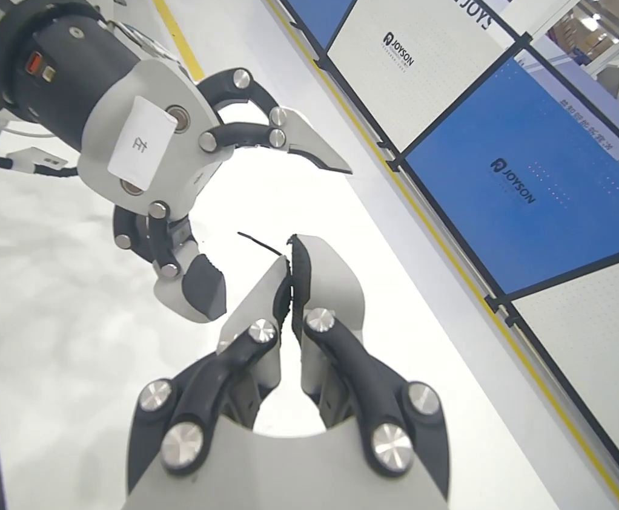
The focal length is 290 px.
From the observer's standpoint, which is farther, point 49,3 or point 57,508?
point 57,508

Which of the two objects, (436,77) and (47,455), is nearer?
(47,455)

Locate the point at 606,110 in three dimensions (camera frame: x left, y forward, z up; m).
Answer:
(-1.677, 1.633, 0.816)

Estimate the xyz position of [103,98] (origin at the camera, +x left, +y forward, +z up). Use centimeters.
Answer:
(9.1, 11.7, 6.9)

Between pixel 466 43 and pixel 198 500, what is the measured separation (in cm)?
261.3

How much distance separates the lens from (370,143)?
2335 mm

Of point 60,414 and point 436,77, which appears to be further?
point 436,77

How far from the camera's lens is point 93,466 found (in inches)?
7.22

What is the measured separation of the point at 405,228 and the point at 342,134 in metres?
0.88

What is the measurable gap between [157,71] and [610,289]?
234.0 cm

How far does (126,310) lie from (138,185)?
6.54 inches

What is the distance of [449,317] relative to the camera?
5.751 ft

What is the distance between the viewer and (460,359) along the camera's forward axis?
505 millimetres

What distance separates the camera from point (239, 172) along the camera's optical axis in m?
0.44

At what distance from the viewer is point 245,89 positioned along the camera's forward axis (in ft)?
0.46

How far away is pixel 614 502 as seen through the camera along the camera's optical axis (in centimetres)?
169.0

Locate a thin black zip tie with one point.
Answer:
(261, 244)

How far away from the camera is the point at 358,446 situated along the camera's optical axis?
6.1cm
